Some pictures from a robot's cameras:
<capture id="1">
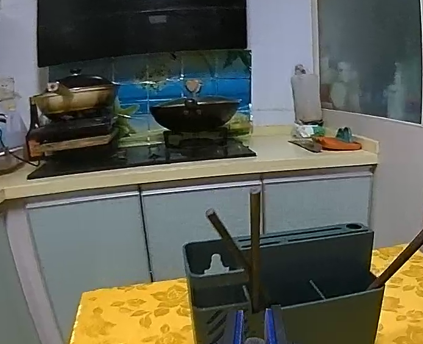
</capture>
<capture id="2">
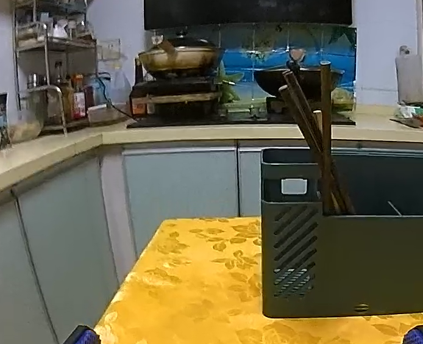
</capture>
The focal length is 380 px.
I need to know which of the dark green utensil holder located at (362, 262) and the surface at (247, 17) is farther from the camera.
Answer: surface at (247, 17)
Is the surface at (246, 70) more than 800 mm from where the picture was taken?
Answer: Yes.
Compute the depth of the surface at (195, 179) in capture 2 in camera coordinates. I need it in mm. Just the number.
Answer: 1159
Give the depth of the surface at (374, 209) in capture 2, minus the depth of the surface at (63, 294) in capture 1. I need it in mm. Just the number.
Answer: -758
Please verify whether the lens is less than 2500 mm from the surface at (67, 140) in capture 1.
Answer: Yes.
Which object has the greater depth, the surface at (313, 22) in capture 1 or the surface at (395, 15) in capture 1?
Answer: surface at (313, 22) in capture 1
